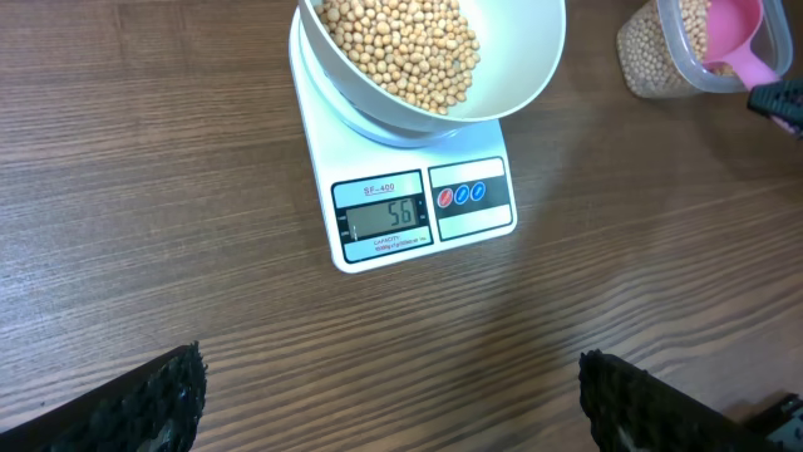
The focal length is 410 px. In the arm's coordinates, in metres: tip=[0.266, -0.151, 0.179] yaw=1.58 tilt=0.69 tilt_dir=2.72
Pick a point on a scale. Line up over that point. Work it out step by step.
Scale: pixel (417, 187)
Going straight down, the gripper lands at: (305, 320)
Error right in the picture ~ 0.072 m
Error up in the picture ~ 0.094 m
Picture right, in the arm's axes = (cos(yaw), sin(yaw)) = (cos(1.58), sin(1.58)) = (-0.009, 1.000)
Picture up, in the arm's axes = (-sin(yaw), cos(yaw)) = (-1.000, -0.009)
Move = error right * picture right + error up * picture up = 0.072 * (-0.009, 1.000) + 0.094 * (-1.000, -0.009) = (-0.095, 0.071) m
New position = tip + move = (0.266, -0.151) + (-0.095, 0.071) = (0.171, -0.080) m
Distance to move = sqrt((-0.095)**2 + 0.071**2) = 0.119 m
Already lined up (within 0.02 m)? 0.119 >= 0.02, so no
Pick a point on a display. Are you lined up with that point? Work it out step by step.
Display: pixel (383, 217)
Going straight down, the gripper lands at: (305, 320)
Error right in the picture ~ 0.048 m
Error up in the picture ~ 0.071 m
Picture right, in the arm's axes = (cos(yaw), sin(yaw)) = (cos(1.58), sin(1.58)) = (-0.009, 1.000)
Picture up, in the arm's axes = (-sin(yaw), cos(yaw)) = (-1.000, -0.009)
Move = error right * picture right + error up * picture up = 0.048 * (-0.009, 1.000) + 0.071 * (-1.000, -0.009) = (-0.071, 0.047) m
New position = tip + move = (0.266, -0.151) + (-0.071, 0.047) = (0.195, -0.104) m
Distance to move = sqrt((-0.071)**2 + 0.047**2) = 0.085 m
Lined up (within 0.02 m)? 0.085 >= 0.02, so no
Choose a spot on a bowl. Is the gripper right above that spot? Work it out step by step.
Bowl: pixel (520, 25)
Going straight down, the gripper lands at: (305, 320)
Error right in the picture ~ 0.126 m
Error up in the picture ~ 0.201 m
Picture right, in the arm's axes = (cos(yaw), sin(yaw)) = (cos(1.58), sin(1.58)) = (-0.009, 1.000)
Picture up, in the arm's axes = (-sin(yaw), cos(yaw)) = (-1.000, -0.009)
Move = error right * picture right + error up * picture up = 0.126 * (-0.009, 1.000) + 0.201 * (-1.000, -0.009) = (-0.202, 0.124) m
New position = tip + move = (0.266, -0.151) + (-0.202, 0.124) = (0.064, -0.027) m
Distance to move = sqrt((-0.202)**2 + 0.124**2) = 0.237 m
Lined up (within 0.02 m)? 0.237 >= 0.02, so no
